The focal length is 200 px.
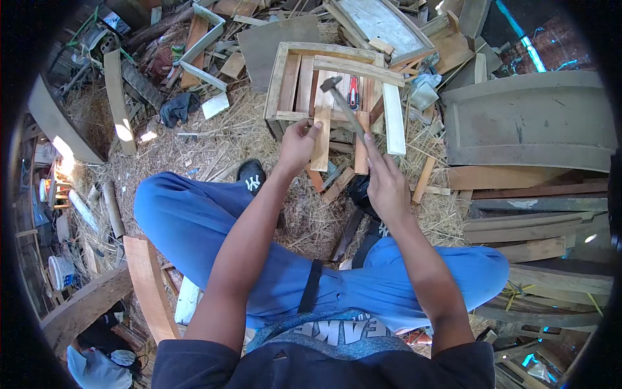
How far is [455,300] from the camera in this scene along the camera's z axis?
262 mm

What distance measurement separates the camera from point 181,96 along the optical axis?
64.3 centimetres

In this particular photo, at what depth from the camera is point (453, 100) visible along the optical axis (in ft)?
2.146

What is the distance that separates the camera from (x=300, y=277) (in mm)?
402

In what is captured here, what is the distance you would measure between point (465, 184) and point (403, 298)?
605mm

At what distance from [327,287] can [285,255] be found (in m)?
0.115

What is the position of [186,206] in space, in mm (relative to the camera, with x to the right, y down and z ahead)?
(-246, 12, 314)

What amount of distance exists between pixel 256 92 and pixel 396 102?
64.3 cm

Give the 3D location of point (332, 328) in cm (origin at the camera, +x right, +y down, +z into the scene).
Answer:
(2.3, 21.6, 28.5)

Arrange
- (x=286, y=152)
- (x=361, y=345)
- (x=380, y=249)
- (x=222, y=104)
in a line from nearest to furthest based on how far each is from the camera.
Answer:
(x=361, y=345)
(x=286, y=152)
(x=380, y=249)
(x=222, y=104)

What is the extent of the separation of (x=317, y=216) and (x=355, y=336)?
1.607ft

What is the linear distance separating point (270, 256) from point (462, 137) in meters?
0.829

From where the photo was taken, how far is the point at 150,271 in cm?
31.5

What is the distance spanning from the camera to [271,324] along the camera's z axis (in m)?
0.351

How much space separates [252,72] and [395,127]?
2.111ft

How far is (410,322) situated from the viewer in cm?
38.0

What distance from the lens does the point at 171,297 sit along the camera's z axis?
0.697 meters

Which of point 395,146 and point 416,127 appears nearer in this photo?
point 395,146

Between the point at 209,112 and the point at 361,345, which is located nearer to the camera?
the point at 361,345

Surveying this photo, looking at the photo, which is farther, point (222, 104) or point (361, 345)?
point (222, 104)

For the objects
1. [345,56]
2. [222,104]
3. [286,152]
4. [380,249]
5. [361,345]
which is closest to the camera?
[361,345]

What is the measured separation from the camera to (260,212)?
0.329 metres

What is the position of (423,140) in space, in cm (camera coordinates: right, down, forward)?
(43.0, -24.4, 71.2)
